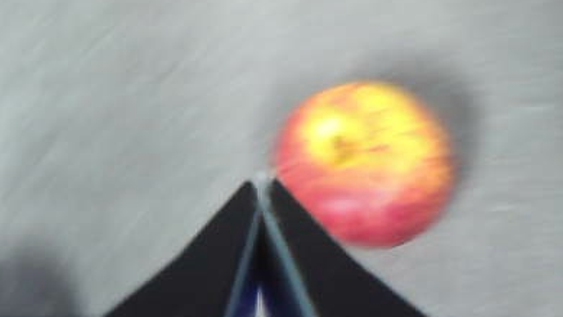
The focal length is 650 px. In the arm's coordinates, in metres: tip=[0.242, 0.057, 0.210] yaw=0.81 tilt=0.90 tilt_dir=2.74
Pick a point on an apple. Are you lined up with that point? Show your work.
Apple: pixel (363, 155)
Going straight down, the gripper lands at: (432, 302)
Offset right in the picture ≈ -0.014 m
Offset up in the picture ≈ 0.053 m
Picture right, in the arm's axes = (cos(yaw), sin(yaw)) = (cos(0.81), sin(0.81)) = (0.689, 0.724)
Picture up, in the arm's axes = (-sin(yaw), cos(yaw)) = (-0.724, 0.689)
Move = offset right × picture right + offset up × picture up = -0.014 × (0.689, 0.724) + 0.053 × (-0.724, 0.689) = (-0.048, 0.026) m
Goal = tip + move = (0.242, 0.057) + (-0.048, 0.026) = (0.194, 0.083) m
Length of the move = √((-0.048)² + 0.026²) = 0.055 m
Lined up (within 0.02 m)? 0.055 ≥ 0.02, so no
